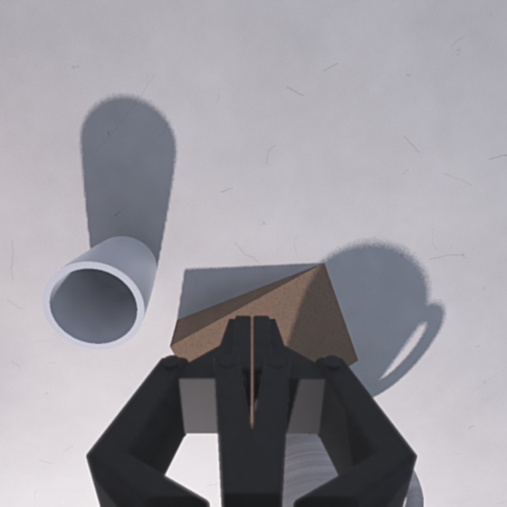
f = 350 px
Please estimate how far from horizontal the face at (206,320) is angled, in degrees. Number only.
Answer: 90
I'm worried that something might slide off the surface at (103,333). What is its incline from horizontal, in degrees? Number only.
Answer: 87
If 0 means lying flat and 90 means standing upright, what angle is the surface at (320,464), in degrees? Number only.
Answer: 89
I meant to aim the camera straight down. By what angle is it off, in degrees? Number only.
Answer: 20
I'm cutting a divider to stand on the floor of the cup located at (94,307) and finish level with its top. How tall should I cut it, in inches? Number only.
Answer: 2.0
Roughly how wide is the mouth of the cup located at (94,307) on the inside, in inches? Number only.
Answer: 1.6
